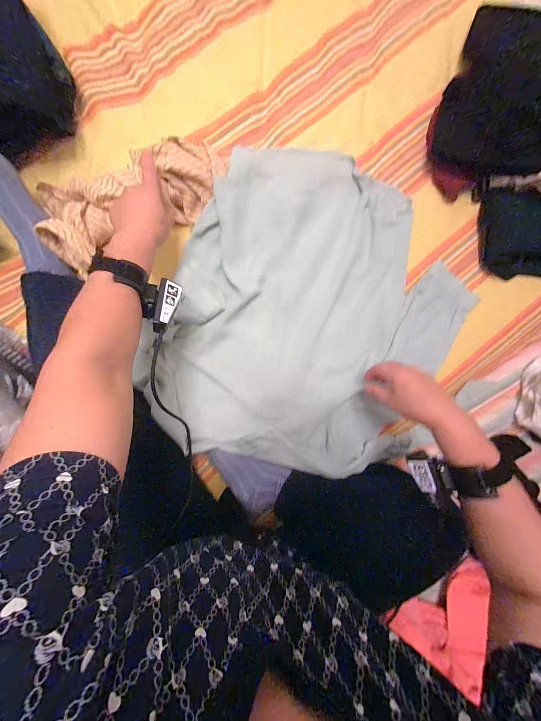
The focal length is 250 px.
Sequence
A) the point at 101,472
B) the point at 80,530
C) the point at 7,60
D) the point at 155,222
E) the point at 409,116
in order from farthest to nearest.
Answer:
the point at 409,116 > the point at 7,60 > the point at 155,222 > the point at 101,472 > the point at 80,530

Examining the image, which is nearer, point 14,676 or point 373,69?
point 14,676

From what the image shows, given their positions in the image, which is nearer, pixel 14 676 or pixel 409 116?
pixel 14 676

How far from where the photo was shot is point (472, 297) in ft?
1.58

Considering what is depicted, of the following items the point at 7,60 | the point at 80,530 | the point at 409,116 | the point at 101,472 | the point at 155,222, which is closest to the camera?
the point at 80,530

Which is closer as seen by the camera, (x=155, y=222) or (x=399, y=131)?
(x=155, y=222)

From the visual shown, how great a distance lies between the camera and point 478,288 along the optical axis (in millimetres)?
498

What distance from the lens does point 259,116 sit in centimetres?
48.0

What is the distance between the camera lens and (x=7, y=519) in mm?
141

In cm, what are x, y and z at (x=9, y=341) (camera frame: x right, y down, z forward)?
(-44.6, -3.3, 42.6)

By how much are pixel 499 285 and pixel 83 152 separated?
82.3 centimetres

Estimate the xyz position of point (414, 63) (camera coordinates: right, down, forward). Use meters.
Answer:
(0.276, -0.568, 0.476)

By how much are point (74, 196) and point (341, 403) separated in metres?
0.61

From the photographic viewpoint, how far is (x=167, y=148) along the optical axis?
41.6 cm

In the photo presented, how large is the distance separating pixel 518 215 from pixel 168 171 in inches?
24.23

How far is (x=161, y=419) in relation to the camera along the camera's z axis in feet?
1.42

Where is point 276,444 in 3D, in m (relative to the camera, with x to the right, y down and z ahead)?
(0.012, 0.161, 0.480)

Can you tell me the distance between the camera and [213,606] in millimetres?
191

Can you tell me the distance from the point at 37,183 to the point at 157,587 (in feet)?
2.07

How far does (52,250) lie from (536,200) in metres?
0.85

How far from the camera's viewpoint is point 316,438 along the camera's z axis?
1.582 feet

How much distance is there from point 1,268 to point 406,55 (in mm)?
876

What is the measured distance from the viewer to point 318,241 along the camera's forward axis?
0.47 m
